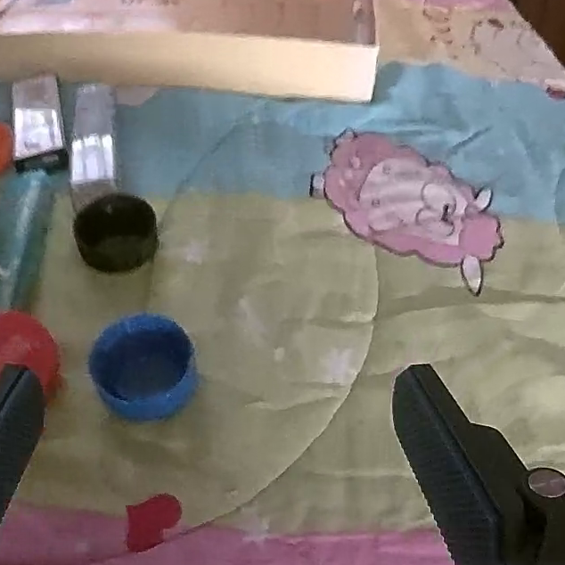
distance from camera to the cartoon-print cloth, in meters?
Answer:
0.205 m
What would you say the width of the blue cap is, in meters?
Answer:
0.030 m
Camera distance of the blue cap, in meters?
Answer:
0.157 m
